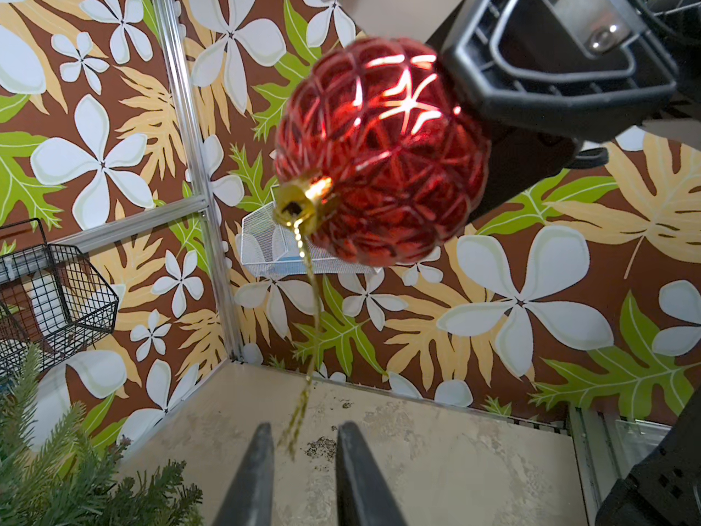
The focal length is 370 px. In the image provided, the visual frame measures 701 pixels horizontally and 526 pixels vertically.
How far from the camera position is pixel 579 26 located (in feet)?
0.382

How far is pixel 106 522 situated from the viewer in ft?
0.840

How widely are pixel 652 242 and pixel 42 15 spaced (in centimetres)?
96.4

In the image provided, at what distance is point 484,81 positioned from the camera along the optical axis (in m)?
0.078

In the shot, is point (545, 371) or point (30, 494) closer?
point (30, 494)

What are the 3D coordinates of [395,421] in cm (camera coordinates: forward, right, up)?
(70.4, 7.6, -26.5)

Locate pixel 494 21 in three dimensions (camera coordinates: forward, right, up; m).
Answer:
(0.093, 0.035, 0.056)

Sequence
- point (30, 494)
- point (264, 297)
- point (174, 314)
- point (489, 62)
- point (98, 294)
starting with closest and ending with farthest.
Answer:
1. point (489, 62)
2. point (30, 494)
3. point (98, 294)
4. point (174, 314)
5. point (264, 297)

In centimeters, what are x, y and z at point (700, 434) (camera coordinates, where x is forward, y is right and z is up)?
(36.6, 29.4, -13.5)

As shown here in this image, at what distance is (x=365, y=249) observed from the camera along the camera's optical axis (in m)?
0.090

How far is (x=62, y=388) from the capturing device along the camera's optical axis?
1.900ft

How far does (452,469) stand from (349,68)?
0.646m

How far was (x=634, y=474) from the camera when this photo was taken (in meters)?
0.401

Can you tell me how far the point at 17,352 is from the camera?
49.5cm

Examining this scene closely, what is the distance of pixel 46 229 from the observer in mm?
535

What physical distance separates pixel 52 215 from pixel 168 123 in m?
0.313

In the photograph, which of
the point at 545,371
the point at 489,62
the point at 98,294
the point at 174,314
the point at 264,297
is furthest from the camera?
the point at 264,297

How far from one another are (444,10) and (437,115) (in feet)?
0.354

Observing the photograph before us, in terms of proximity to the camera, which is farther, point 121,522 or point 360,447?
point 121,522

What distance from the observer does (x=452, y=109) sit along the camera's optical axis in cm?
7.9

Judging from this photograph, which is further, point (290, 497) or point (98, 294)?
point (98, 294)

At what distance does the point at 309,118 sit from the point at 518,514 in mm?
617

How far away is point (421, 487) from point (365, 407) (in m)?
0.182
